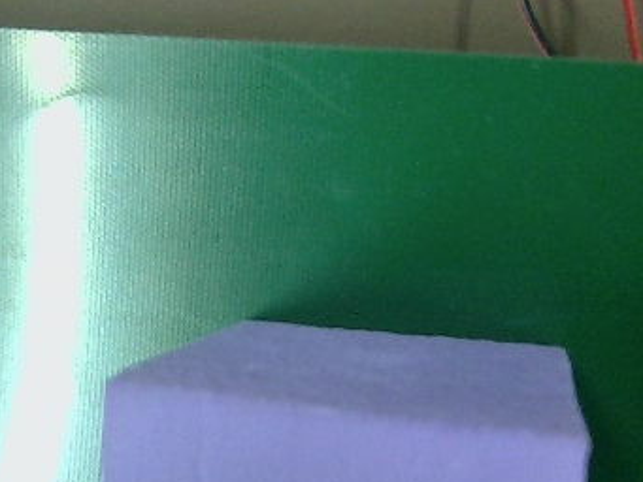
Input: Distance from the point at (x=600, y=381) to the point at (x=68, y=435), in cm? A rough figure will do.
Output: About 10 cm, straight-line.
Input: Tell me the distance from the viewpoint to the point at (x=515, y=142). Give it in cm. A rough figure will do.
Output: Roughly 15 cm from the viewpoint.
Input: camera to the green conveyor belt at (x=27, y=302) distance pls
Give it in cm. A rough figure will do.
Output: Roughly 18 cm.
